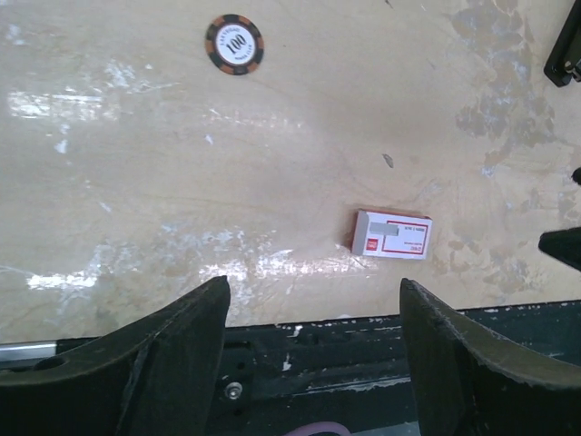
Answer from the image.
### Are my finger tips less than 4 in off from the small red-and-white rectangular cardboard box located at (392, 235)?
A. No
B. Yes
A. No

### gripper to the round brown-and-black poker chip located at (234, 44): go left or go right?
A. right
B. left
B. left

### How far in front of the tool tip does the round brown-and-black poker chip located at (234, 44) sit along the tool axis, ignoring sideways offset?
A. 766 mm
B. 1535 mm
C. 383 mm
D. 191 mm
D. 191 mm

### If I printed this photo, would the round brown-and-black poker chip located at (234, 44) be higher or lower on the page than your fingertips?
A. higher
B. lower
A. higher

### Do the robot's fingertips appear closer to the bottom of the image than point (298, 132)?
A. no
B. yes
B. yes

